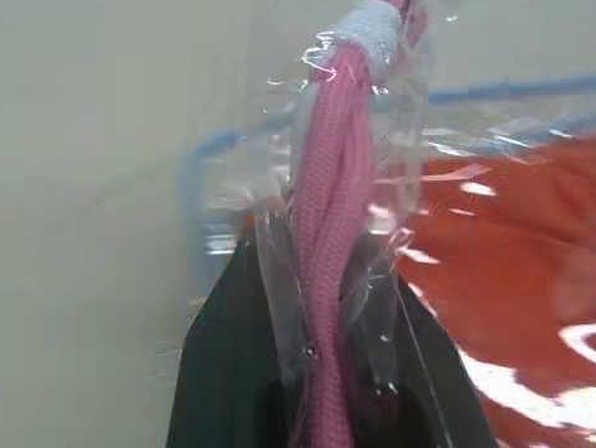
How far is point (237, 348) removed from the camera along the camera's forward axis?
6.2 cm

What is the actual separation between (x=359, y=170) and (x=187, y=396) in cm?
3.7

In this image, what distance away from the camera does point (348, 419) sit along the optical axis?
0.065 meters

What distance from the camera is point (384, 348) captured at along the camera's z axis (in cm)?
6.5

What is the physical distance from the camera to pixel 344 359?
0.217 feet

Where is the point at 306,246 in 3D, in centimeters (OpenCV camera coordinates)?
(0.1, 0.3, 6.8)

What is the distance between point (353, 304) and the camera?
6.6cm

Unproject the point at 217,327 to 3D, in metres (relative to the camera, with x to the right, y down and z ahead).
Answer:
(-0.010, 0.013, 0.063)

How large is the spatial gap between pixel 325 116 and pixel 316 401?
38 mm

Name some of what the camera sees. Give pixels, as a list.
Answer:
- pink cord [330, 182]

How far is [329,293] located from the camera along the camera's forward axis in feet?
0.222

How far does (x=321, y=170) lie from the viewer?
0.068 metres

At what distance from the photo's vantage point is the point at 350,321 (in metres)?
0.066

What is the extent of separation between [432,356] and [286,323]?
19mm
